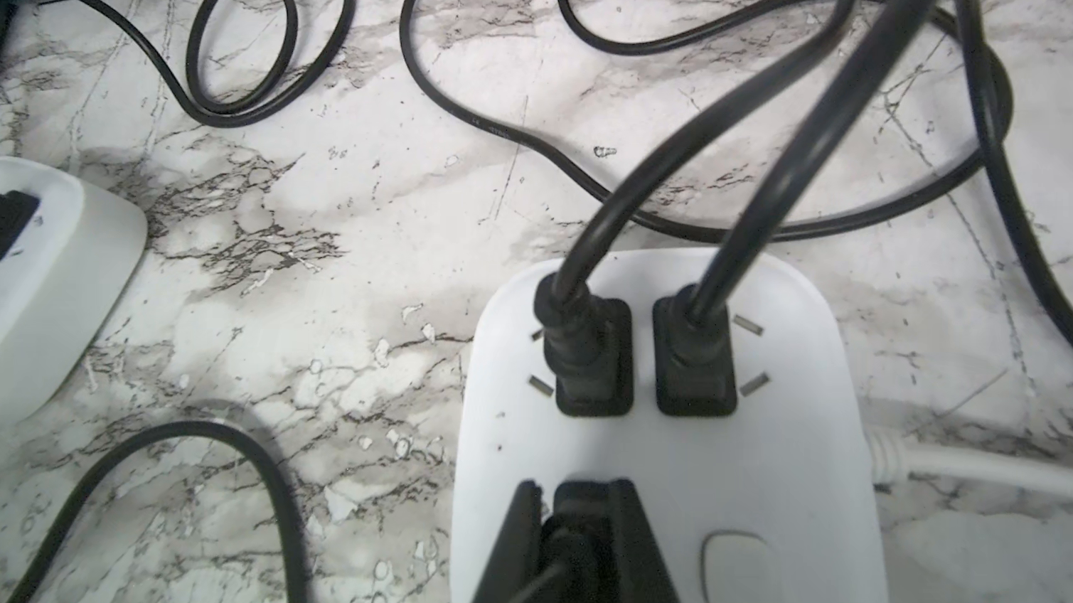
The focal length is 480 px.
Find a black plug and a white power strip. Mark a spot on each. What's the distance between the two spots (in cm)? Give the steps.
Black plug: pixel (592, 375), depth ≈ 10.6 cm
White power strip: pixel (42, 298), depth ≈ 18.6 cm
Offset in the image plane ≈ 21.3 cm
Depth offset = 18.6 - 10.6 = 8.0 cm
Total distance = √(offset in the image plane² + depth offset²) = √(21.3² + 8.0²) = 22.8 cm
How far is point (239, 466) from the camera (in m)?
0.170
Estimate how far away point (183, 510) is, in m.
0.168
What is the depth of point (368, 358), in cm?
17.3
